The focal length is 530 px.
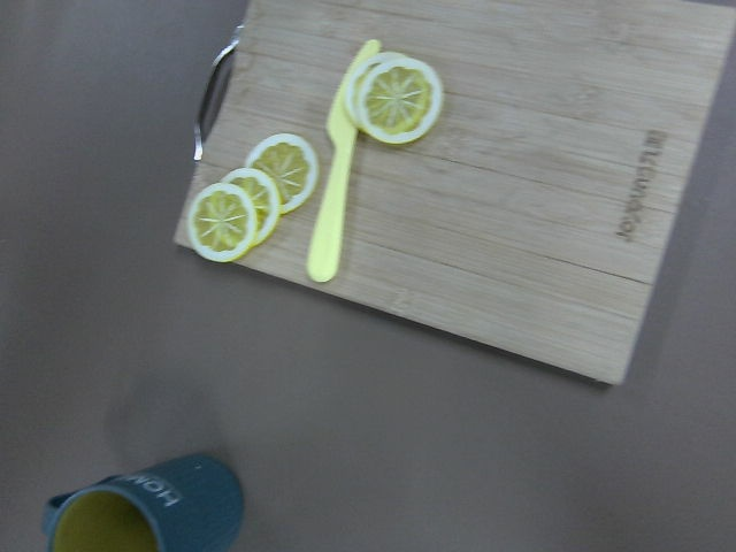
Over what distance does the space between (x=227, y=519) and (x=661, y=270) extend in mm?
328

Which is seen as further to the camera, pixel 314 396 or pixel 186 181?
pixel 186 181

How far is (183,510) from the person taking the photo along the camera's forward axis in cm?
32.9

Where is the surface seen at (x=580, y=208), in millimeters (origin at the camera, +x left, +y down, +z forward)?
(-131, -41, 331)

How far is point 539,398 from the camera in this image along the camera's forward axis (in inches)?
13.52

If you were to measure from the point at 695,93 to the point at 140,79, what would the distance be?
16.29 inches

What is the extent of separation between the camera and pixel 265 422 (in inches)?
15.42

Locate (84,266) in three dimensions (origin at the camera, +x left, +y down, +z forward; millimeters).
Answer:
(239, -7, 446)

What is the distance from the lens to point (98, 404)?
1.413 feet

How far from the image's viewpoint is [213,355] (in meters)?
0.41

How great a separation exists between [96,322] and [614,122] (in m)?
0.41

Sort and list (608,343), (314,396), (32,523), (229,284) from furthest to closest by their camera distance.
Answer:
(32,523), (229,284), (314,396), (608,343)

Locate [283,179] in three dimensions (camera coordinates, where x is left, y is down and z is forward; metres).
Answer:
(0.062, -0.068, 0.381)

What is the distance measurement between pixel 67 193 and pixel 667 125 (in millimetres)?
462

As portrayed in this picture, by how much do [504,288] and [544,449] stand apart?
106 mm

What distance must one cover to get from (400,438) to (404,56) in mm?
261

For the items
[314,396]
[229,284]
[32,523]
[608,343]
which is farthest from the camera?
[32,523]

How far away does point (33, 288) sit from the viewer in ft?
1.50

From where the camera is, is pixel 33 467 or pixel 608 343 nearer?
pixel 608 343

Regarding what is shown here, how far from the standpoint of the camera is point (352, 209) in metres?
0.37

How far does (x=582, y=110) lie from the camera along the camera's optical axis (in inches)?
13.24

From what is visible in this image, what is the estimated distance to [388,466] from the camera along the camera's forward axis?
0.36 metres

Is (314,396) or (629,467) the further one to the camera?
(314,396)
